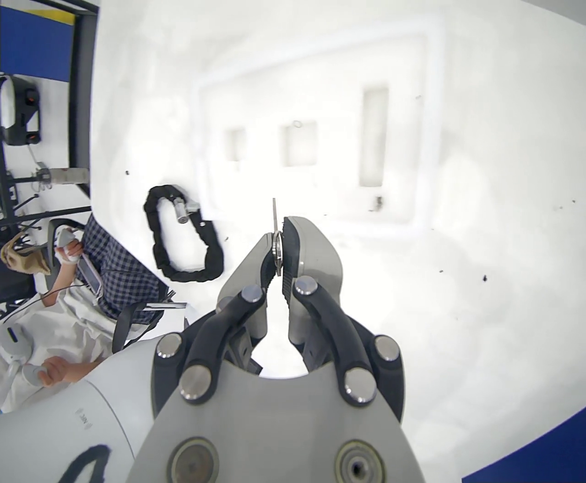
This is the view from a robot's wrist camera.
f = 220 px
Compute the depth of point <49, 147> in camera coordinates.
86.0in
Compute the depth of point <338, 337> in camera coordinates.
2.7in
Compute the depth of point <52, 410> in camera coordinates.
12.8in
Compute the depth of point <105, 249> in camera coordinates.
29.3in
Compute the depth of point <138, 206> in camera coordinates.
19.4in
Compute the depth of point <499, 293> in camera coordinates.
8.5in
